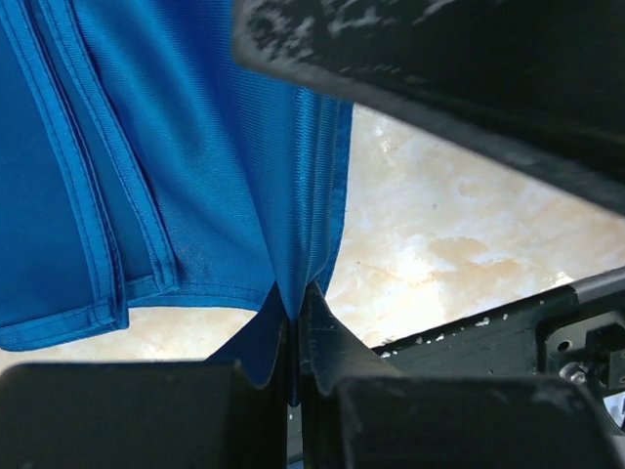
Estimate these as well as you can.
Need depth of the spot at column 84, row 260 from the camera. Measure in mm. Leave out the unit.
161
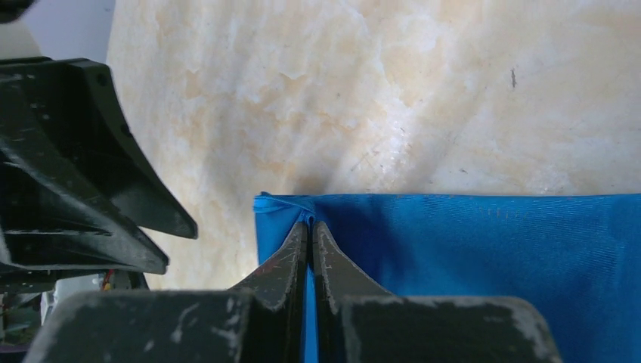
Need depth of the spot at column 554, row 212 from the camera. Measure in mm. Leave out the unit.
112
